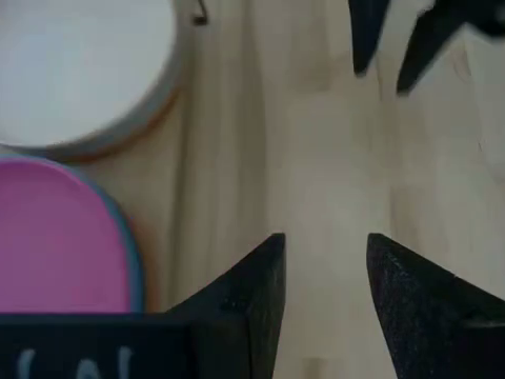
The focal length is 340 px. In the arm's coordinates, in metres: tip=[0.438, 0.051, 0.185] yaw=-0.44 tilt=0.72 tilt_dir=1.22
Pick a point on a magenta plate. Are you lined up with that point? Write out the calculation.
Magenta plate: pixel (44, 251)
Where the gripper would land if lowered straight down: (332, 295)
Gap right in the picture ~ -0.183 m
Gap up in the picture ~ 0.022 m
Picture right, in the arm's axes = (cos(yaw), sin(yaw)) = (cos(-0.44), sin(-0.44)) = (0.905, -0.426)
Picture up, in the arm's axes = (-sin(yaw), cos(yaw)) = (0.426, 0.905)
Move = gap right * picture right + gap up * picture up = -0.183 * (0.905, -0.426) + 0.022 * (0.426, 0.905) = (-0.156, 0.098) m
Target = tip + move = (0.438, 0.051) + (-0.156, 0.098) = (0.282, 0.149) m
Distance to move = sqrt((-0.156)**2 + 0.098**2) = 0.184 m
Lined up (within 0.02 m)? 0.184 >= 0.02, so no
